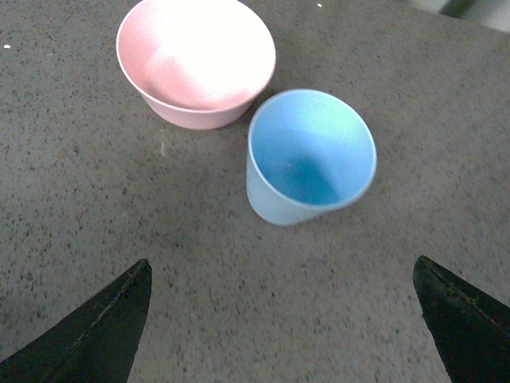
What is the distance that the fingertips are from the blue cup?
15.2 cm
